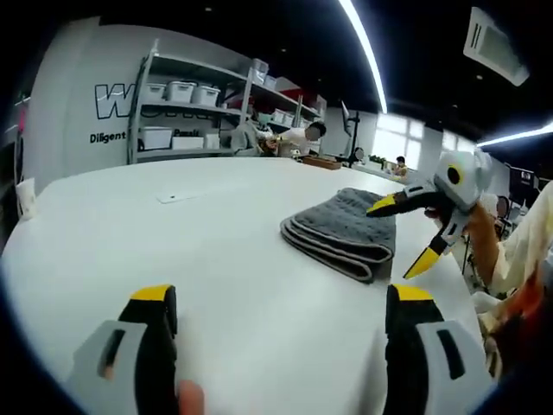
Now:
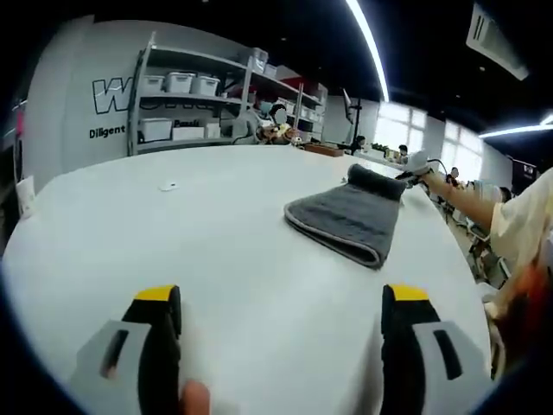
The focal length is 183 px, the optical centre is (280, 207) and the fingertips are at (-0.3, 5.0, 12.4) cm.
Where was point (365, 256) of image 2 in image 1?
[358, 271]
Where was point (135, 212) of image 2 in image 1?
[134, 221]
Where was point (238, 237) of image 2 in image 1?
[236, 251]
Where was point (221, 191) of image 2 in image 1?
[220, 204]
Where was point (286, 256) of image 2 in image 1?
[282, 271]
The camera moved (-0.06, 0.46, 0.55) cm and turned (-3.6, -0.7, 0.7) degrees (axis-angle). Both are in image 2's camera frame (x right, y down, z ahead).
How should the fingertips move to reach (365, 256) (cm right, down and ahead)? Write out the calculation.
In image 1: (358, 271)
Lens distortion: too large to triangulate
Depth by eye ≈ 19.4 cm
Right of the camera ≈ 10.1 cm
Down from the camera ≈ 5.7 cm
From the fingertips = (right, down, depth) - fingertips = (10.1, 5.7, 19.4) - (-0.3, 5.0, 12.4) = (10.4, 0.7, 7.0) cm
Between the fingers? no
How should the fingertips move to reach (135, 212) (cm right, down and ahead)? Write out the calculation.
In image 1: (134, 221)
Lens distortion: too large to triangulate
Depth by eye ≈ 21.8 cm
Right of the camera ≈ -22.5 cm
Down from the camera ≈ 0.7 cm
From the fingertips = (right, down, depth) - fingertips = (-22.5, 0.7, 21.8) - (-0.3, 5.0, 12.4) = (-22.2, -4.3, 9.4) cm
Between the fingers? no
